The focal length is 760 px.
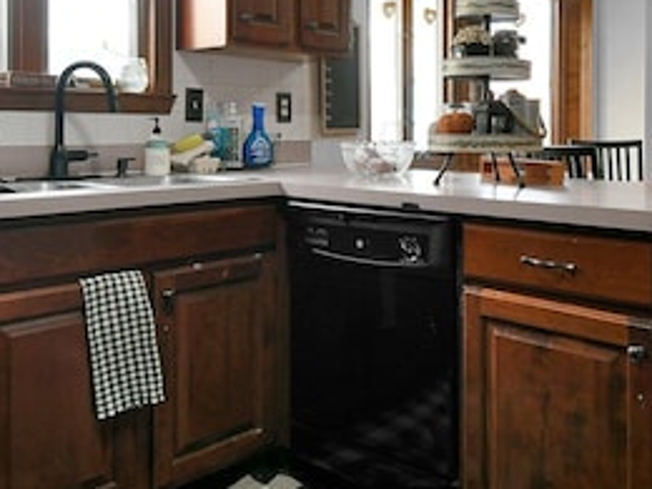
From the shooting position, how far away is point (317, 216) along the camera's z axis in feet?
7.51

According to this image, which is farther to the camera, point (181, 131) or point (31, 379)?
point (181, 131)

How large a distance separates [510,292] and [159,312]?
959 mm

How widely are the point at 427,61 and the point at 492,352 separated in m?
3.48

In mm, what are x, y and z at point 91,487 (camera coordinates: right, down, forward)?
(-586, 603, 2113)

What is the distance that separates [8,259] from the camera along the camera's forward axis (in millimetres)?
1901

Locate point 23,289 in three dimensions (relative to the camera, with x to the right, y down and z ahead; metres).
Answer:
(-0.72, 0.09, 1.94)

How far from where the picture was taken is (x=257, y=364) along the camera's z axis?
7.97 ft

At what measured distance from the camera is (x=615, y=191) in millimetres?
1915

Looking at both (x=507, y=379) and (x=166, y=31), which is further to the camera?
(x=166, y=31)

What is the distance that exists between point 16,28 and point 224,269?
44.2 inches

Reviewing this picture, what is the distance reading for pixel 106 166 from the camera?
276 cm

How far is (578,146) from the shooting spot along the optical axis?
3747 mm

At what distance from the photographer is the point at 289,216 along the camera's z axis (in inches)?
95.6

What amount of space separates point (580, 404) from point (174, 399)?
112 centimetres

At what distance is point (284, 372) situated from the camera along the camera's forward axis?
2495 millimetres

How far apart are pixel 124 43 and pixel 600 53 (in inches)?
147

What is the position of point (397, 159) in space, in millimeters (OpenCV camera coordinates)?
(247, -295, 2556)

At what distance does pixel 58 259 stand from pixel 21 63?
37.9 inches

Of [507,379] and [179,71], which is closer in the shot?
[507,379]

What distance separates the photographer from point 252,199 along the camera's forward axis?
235 centimetres
